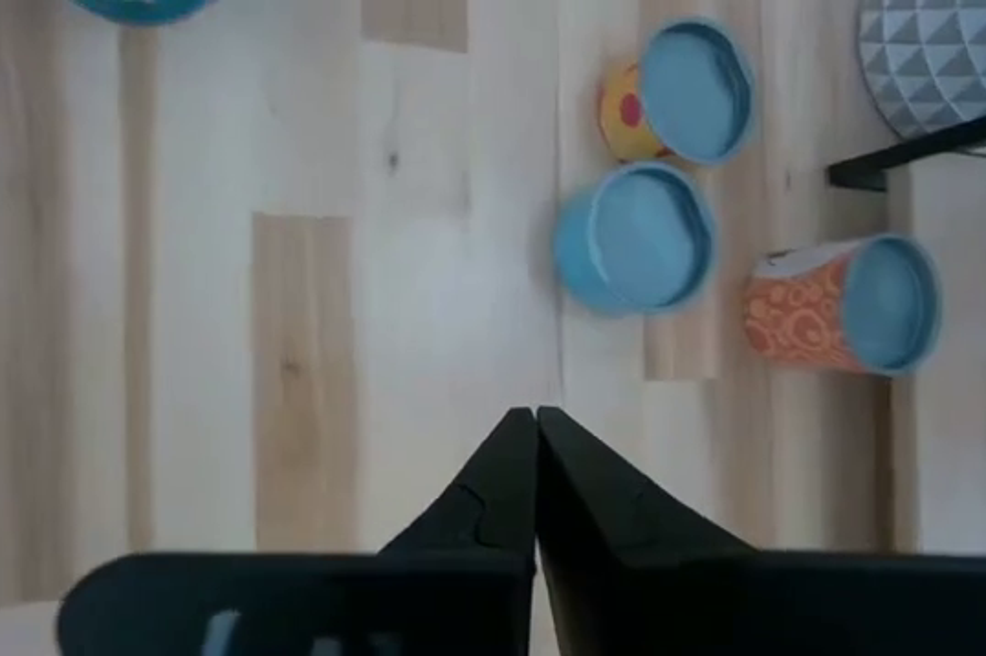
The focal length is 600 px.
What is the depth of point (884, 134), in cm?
35.0
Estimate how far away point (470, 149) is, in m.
0.261
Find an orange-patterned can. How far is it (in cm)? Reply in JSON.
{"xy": [842, 303], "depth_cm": 25.6}
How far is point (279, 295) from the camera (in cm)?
23.3
